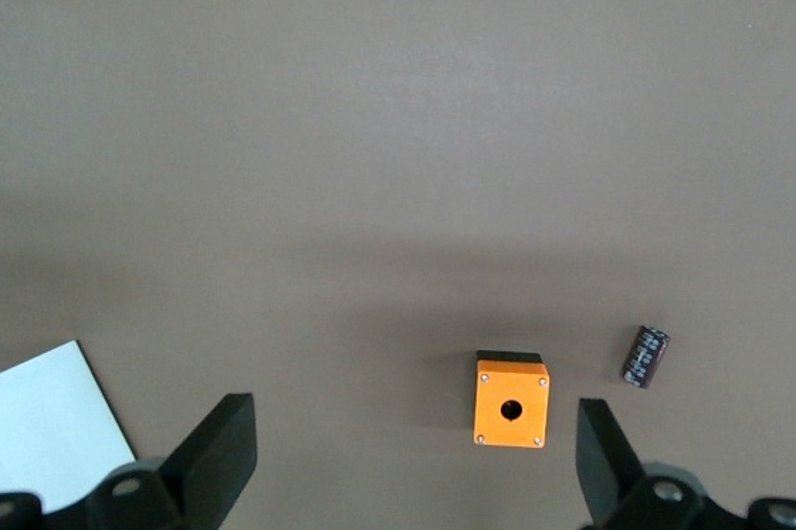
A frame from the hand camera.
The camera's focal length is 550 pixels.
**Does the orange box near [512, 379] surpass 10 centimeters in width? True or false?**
False

